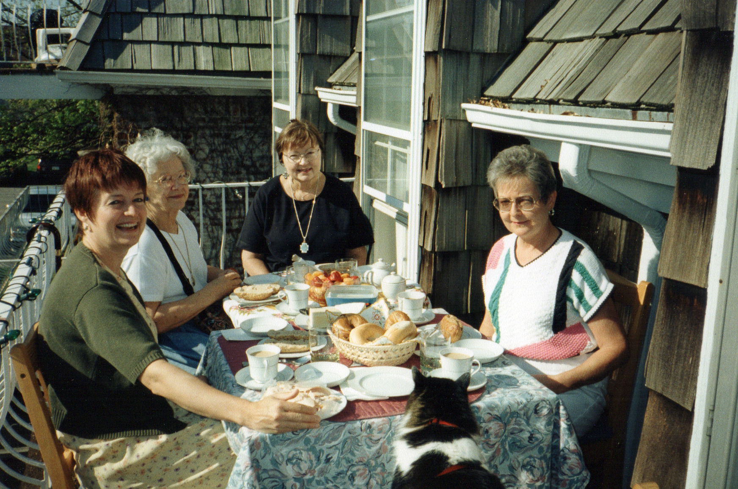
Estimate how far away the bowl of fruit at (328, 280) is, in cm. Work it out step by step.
Opposite edges: (304, 281), (359, 281)
Actual size ≈ 27.7 cm
Size in pixels = 359 − 304 = 55 px
Focal length ≈ 570 px
Distance = focal length × actual size / size in pixels = 570 × 27.7 / 55 = 287.1 cm
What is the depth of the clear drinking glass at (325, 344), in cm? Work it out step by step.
Opposite edges: (324, 327), (324, 361)
Actual size ≈ 12.4 cm
Size in pixels = 361 − 327 = 34 px
Distance = focal length × actual size / size in pixels = 570 × 12.4 / 34 = 207.9 cm
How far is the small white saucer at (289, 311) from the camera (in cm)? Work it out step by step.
Opposite edges: (275, 305), (320, 306)
Actual size ≈ 21.2 cm
Size in pixels = √((320 − 275)² + (306 − 305)²) = 45 px
Distance = focal length × actual size / size in pixels = 570 × 21.2 / 45 = 268.5 cm
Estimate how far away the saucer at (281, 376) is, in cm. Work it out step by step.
Opposite edges: (235, 379), (293, 373)
Actual size ≈ 19.6 cm
Size in pixels = √((293 − 235)² + (379 − 373)²) = 58 px
Distance = focal length × actual size / size in pixels = 570 × 19.6 / 58 = 192.6 cm
